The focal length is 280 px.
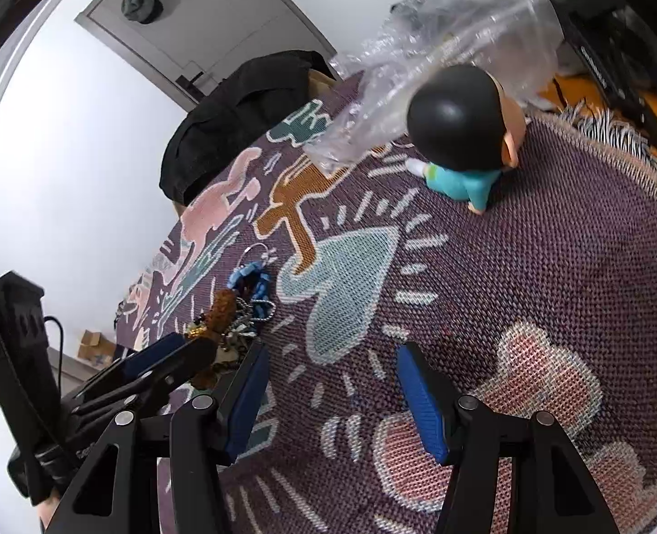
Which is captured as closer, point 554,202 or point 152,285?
point 554,202

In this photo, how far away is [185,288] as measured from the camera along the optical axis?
37.7 centimetres

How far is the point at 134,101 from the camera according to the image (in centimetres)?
109.8

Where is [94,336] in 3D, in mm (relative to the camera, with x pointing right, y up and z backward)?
(-2142, -605, -1828)

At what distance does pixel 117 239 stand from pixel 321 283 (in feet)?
6.503

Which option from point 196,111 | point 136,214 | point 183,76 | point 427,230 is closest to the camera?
point 427,230

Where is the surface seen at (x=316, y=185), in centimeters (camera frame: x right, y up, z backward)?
(-1.3, 8.7, -28.8)

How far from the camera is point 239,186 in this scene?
431mm

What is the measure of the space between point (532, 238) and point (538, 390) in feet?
0.268

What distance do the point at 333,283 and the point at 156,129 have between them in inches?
66.15

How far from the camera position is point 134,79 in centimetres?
101.4

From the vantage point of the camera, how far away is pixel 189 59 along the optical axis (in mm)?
1077

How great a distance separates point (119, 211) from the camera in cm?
143.3

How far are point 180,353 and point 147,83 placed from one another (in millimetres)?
1709

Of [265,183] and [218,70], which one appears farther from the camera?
[218,70]

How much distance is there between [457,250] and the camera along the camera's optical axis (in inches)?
6.02

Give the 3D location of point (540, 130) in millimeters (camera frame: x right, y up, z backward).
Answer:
(159, 105, -146)

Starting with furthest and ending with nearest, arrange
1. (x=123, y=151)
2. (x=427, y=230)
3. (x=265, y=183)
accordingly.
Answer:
(x=123, y=151) → (x=265, y=183) → (x=427, y=230)

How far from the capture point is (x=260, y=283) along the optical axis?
0.245 m

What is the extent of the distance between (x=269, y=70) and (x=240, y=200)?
1.152 ft

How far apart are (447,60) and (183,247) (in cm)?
49.5

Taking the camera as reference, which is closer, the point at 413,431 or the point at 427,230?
the point at 413,431

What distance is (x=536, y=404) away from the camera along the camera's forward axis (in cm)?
8.6
